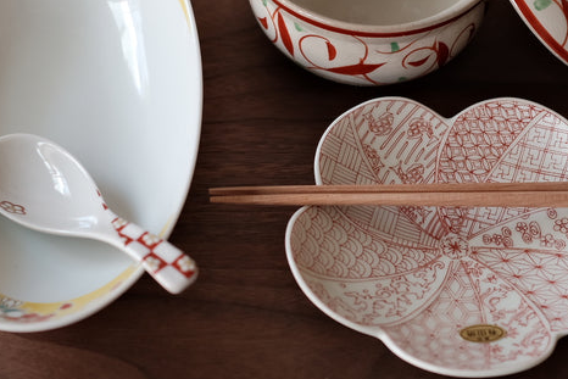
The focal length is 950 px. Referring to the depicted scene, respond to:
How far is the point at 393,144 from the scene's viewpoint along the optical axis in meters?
0.61

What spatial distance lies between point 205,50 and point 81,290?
0.21 metres

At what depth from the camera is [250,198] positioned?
567 millimetres

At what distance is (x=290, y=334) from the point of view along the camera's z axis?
1.82 feet

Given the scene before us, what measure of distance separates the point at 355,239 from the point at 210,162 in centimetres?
11

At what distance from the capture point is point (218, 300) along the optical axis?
0.57m

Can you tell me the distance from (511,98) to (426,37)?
0.26 ft

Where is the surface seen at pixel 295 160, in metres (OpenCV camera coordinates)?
(0.01, -0.02, 0.62)

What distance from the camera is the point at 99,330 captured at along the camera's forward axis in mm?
551

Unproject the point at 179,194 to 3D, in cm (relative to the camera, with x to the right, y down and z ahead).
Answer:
(-6, 0, 55)

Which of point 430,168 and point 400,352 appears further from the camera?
point 430,168

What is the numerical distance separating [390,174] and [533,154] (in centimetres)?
9

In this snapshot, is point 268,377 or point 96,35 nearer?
point 268,377

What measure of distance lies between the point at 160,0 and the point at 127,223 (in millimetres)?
179

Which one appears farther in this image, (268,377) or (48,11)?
(48,11)

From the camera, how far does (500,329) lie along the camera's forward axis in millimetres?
550

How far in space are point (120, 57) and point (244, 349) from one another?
232 mm

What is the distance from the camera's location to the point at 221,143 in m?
0.62

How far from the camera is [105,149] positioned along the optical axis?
0.62 metres

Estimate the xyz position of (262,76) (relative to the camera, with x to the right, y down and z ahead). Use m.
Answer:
(-0.01, -0.08, 0.65)

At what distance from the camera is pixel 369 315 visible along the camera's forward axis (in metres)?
0.55
